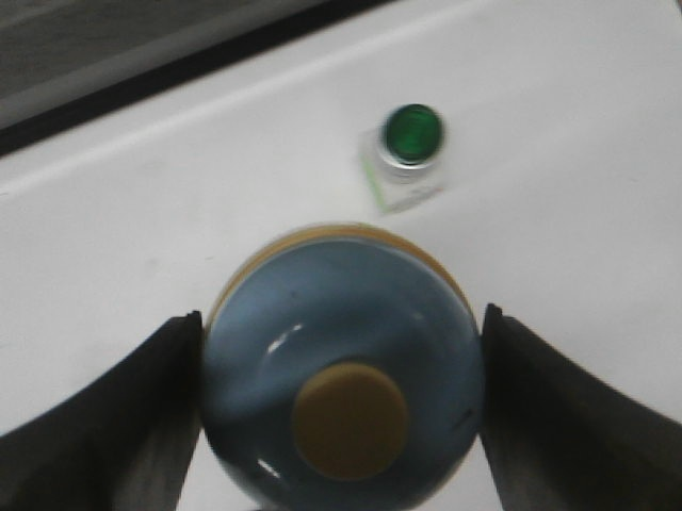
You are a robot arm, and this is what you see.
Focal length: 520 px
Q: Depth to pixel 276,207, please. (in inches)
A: 11.1 inches
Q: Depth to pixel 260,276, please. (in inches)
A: 3.9 inches
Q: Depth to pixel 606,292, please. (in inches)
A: 10.7 inches
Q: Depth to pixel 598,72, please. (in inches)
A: 11.6 inches
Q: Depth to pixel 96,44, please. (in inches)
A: 8.7 inches
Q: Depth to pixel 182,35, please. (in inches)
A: 9.7 inches
